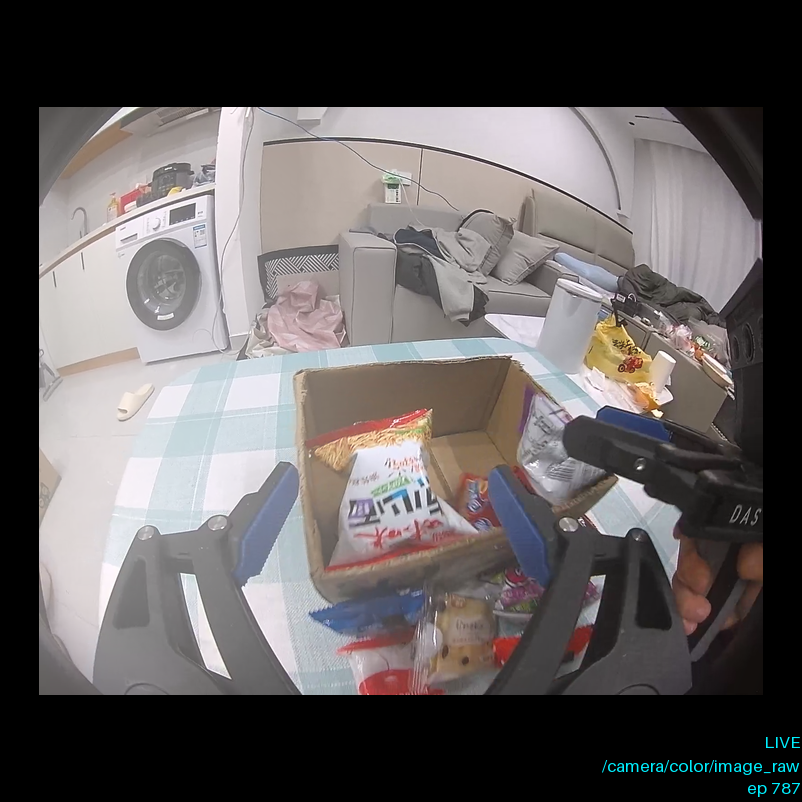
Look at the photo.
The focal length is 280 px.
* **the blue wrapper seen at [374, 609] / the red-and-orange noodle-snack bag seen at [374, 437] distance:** 11cm
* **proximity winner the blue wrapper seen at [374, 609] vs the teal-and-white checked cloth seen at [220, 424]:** the blue wrapper
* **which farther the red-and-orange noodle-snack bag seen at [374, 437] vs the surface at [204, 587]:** the red-and-orange noodle-snack bag seen at [374, 437]
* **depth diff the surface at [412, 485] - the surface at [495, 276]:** -162cm
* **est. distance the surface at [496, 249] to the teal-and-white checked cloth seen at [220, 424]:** 183cm
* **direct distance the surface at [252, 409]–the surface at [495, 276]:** 187cm
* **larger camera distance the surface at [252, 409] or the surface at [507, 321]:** the surface at [507, 321]
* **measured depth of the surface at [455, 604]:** 14cm
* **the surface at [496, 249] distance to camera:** 158cm
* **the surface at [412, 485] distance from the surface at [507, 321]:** 98cm
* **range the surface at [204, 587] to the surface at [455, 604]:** 16cm
